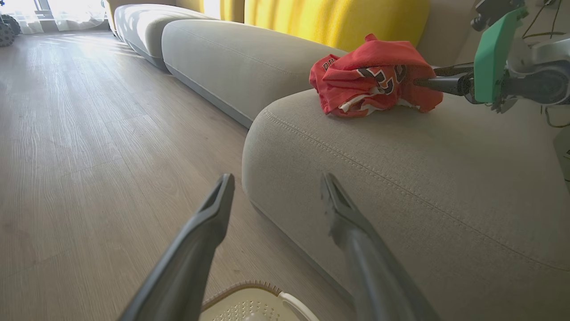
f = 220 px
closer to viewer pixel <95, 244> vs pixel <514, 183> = pixel <514, 183>
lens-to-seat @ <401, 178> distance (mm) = 320
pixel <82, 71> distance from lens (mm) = 1477
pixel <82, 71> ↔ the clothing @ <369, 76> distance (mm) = 1972
